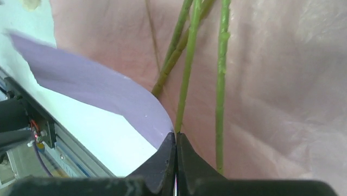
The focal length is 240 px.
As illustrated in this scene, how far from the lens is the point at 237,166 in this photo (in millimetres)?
175

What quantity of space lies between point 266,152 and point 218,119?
1.56 inches

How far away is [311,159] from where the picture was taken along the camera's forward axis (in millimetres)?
138

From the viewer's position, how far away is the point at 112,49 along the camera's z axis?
0.758ft

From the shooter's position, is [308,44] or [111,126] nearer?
[308,44]

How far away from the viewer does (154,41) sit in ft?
0.632

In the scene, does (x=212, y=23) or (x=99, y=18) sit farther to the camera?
(x=99, y=18)

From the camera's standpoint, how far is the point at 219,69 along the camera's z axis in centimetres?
15.6

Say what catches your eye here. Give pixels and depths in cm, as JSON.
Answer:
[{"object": "long green stems", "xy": [190, 47], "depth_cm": 17.1}]

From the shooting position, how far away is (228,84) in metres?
0.160

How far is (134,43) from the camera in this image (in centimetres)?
20.8

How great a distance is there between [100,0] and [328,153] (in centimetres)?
21.9

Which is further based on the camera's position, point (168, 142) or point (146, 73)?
point (146, 73)

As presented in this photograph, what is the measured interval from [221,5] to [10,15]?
1.245 feet

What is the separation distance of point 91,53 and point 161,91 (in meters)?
0.106

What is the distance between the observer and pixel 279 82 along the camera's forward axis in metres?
0.137

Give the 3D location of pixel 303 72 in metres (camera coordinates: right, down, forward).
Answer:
(0.072, -0.014, 0.127)

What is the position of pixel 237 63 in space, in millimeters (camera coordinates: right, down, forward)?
(42, -22, 151)
